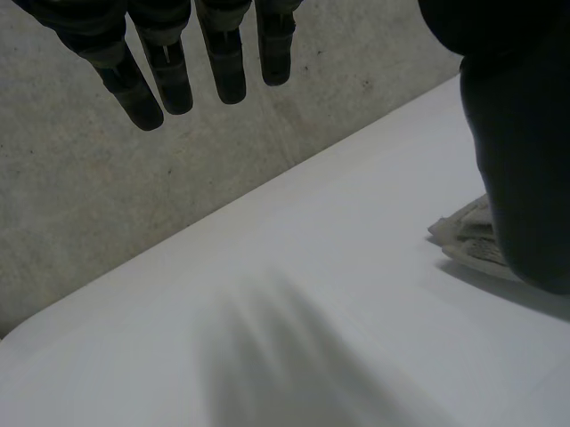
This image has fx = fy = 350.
- Estimate how far from the lens the spot at (193, 233) is. Give it in mm. Format: JSON
- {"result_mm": 580}
- How far back from the lens is the spot at (272, 102)? Give it in mm. Format: JSON
- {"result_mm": 641}
- Estimate how far from the lens the spot at (47, 325) is. Give it in mm. Format: JSON
- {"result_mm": 499}
- How much deeper does the spot at (236, 187) sit in the image than the spot at (103, 322)? Give it in mm. Format: JSON
- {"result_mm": 228}
- What's the length of the vector from the spot at (47, 325) to the spot at (272, 102)? Give it in mm. Format: JSON
- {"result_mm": 505}
- How far back from the lens is the spot at (102, 266)? Give it in mm. Format: JSON
- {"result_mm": 592}
- Between the spot at (75, 207) and the spot at (236, 187), what's the distance? Give it in mm. Format: JSON
- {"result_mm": 267}
